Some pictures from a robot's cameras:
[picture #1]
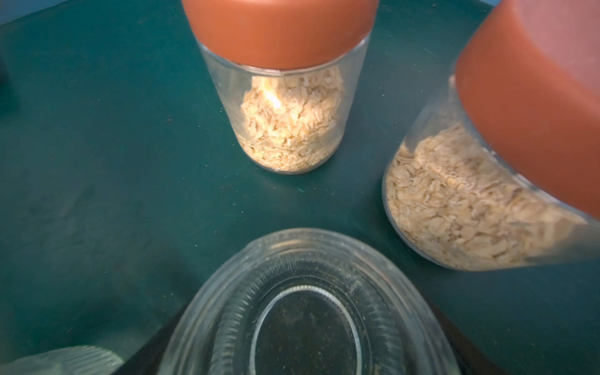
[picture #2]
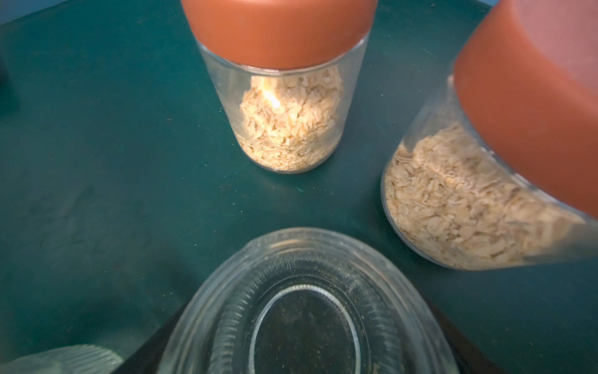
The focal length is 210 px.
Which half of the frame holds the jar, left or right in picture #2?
Right.
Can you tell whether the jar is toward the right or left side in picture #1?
Right.
